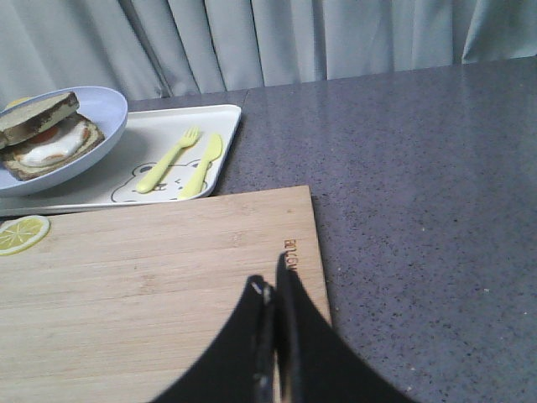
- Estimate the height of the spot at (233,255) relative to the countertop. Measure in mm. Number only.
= 16
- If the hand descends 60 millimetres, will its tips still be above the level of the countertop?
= yes
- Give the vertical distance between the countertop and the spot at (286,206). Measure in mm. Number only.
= 17
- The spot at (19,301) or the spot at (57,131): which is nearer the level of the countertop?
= spot at (19,301)
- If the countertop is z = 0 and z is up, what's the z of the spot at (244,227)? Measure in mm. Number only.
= 17
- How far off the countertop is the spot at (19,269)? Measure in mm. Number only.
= 16
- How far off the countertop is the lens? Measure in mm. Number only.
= 248
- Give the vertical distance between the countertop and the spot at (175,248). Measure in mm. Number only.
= 16
